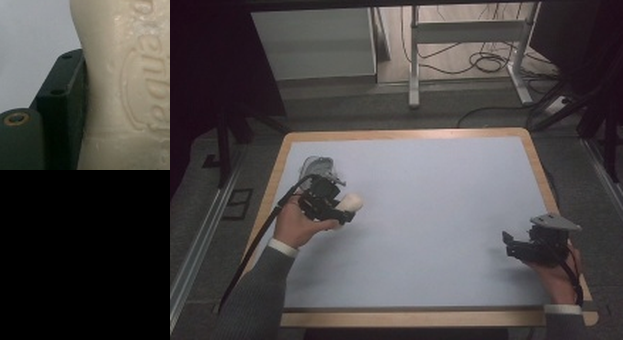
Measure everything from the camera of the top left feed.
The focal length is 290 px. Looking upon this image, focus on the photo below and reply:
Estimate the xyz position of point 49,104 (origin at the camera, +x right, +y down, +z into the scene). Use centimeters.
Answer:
(-0.9, 0.5, 7.9)

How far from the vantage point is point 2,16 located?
0.200 meters

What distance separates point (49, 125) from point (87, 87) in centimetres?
2.2

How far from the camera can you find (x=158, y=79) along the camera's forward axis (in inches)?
3.40

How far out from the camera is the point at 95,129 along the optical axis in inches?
3.62

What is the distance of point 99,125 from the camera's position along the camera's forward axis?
91mm

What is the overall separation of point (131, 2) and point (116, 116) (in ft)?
0.118

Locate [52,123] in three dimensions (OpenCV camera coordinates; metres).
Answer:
(-0.009, 0.010, 0.080)

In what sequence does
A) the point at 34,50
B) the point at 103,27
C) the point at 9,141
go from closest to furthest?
the point at 9,141
the point at 103,27
the point at 34,50

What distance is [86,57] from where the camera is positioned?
0.097 metres

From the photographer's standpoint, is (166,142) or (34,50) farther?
(34,50)

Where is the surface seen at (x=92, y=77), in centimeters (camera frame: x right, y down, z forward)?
(0.3, -0.3, 9.4)

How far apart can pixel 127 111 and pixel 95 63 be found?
0.061ft

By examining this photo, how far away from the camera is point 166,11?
8.7 centimetres

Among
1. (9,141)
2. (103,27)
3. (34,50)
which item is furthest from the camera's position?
(34,50)

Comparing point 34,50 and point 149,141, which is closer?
point 149,141

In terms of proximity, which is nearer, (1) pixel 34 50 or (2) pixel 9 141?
(2) pixel 9 141

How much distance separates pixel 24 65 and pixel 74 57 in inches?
3.87

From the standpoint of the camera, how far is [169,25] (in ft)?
0.285

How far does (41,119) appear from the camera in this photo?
3.09 inches

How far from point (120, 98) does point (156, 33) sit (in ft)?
0.075

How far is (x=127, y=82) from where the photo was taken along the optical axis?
0.088 m
